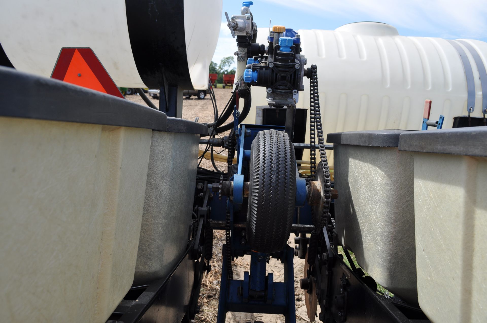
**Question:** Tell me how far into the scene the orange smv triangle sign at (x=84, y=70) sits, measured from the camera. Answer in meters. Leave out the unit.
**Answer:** 1.80

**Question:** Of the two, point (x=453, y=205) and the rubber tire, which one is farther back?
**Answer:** rubber tire

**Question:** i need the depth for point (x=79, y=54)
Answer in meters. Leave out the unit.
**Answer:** 1.78

